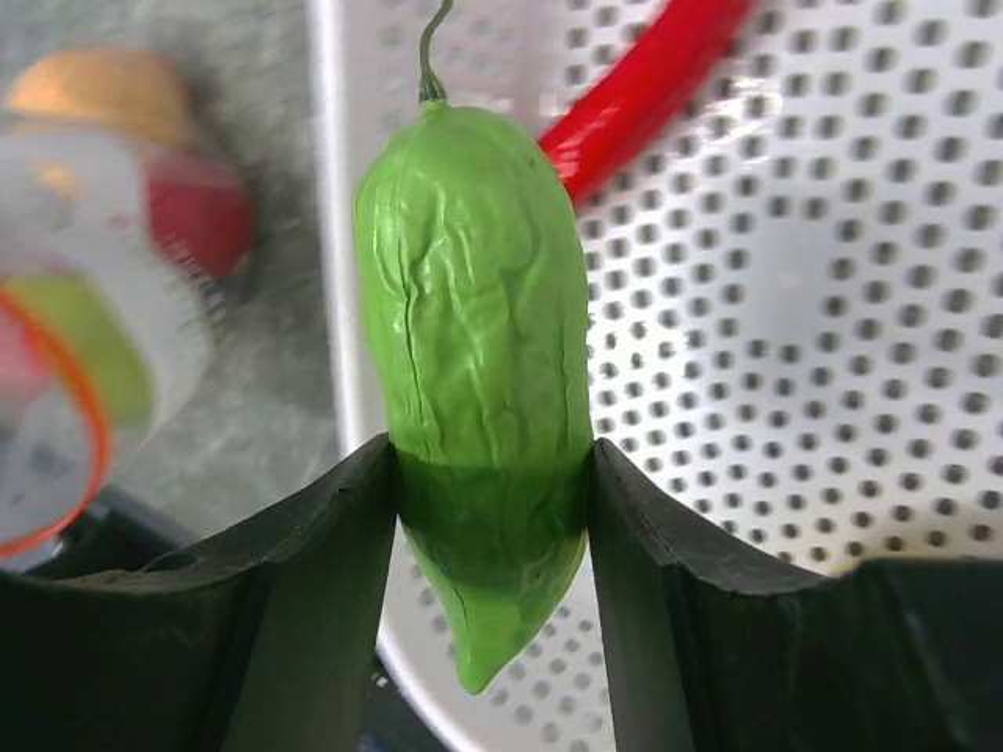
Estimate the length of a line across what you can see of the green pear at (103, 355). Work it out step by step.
Physical size ≈ 5.7 cm
Edge pixels: (37, 275), (150, 413)
Apparent size = √((150 − 37)² + (413 − 275)²) = 178 px
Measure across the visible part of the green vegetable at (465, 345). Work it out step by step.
Physical size ≈ 4.1 cm
Edge pixels: (373, 356), (585, 333)
Apparent size = √((585 − 373)² + (356 − 333)²) = 213 px
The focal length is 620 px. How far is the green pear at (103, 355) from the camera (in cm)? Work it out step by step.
Distance = focal length × physical size / apparent size = 620 × 5.7 / 178 = 19.9 cm
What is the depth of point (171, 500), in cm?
48.0
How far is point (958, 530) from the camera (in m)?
0.195
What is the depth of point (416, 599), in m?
0.236
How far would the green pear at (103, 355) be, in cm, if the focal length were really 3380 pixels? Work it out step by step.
Distance = focal length × physical size / apparent size = 3380 × 5.7 / 178 = 108.2 cm
